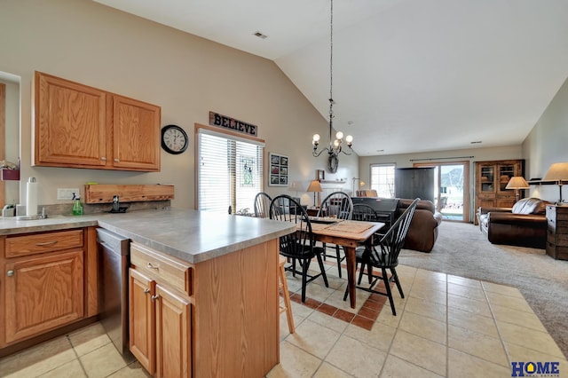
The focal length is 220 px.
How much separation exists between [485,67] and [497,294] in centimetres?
382

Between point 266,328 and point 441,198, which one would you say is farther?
point 441,198

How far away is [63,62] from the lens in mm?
2141

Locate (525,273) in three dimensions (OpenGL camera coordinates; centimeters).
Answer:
(324, -114, -299)

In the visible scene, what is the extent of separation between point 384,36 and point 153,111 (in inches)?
149

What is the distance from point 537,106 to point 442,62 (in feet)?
9.30

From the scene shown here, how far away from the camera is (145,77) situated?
2693 mm

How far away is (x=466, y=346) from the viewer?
5.40 feet

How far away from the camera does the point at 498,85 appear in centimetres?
429

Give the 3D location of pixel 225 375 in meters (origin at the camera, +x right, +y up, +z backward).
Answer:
(-0.30, -0.96, -1.14)

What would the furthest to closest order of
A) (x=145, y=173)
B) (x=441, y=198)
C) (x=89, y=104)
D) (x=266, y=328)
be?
(x=441, y=198) > (x=145, y=173) > (x=89, y=104) > (x=266, y=328)

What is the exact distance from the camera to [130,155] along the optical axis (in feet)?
7.60

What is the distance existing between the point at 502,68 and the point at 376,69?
6.79ft

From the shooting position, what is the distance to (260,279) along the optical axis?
134cm

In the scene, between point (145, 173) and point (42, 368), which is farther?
point (145, 173)

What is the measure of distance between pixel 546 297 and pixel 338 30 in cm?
445

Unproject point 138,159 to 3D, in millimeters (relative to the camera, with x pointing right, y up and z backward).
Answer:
(-1552, 316, -2369)

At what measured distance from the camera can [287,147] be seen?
5066 mm

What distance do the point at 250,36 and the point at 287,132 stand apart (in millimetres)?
2035

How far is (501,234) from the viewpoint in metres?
4.46

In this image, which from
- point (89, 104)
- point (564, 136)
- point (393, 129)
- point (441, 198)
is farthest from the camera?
point (441, 198)

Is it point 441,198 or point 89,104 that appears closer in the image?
point 89,104

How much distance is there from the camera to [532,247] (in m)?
4.22
